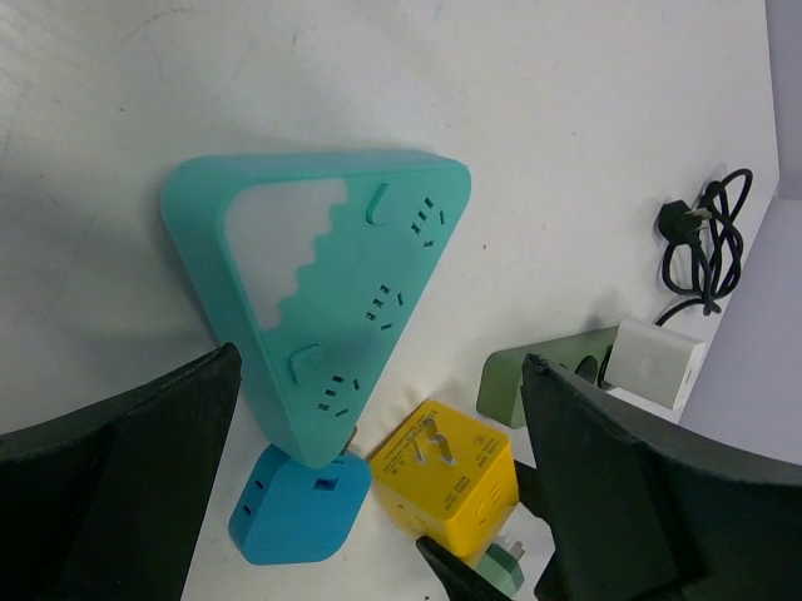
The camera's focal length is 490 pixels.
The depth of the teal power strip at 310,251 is 6.5 inches.
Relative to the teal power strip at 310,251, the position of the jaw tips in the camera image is lower.
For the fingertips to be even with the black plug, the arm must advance 10.6 inches.
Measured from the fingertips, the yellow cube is 5.4 inches away.
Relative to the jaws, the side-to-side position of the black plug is 10.4 inches right.
